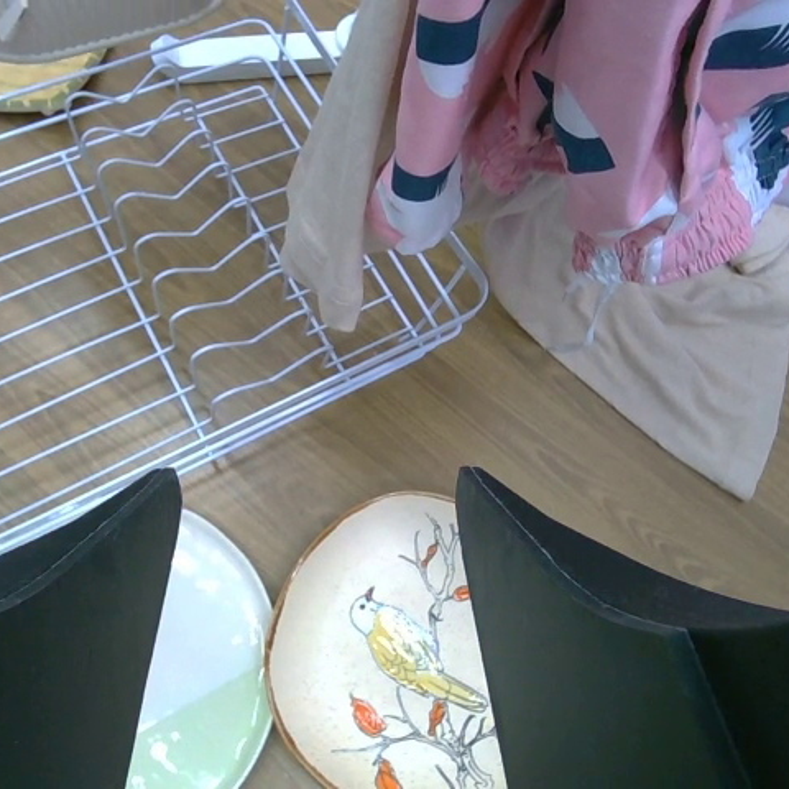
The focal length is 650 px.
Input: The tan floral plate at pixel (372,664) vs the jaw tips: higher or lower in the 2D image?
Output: Lower
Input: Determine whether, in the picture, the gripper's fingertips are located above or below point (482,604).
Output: Above
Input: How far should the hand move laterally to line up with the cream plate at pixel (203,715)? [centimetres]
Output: left 7.8
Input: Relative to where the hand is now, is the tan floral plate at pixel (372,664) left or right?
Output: right
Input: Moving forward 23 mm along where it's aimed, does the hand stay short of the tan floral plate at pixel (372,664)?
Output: Yes
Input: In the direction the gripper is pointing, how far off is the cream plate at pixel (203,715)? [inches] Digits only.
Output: 0.9
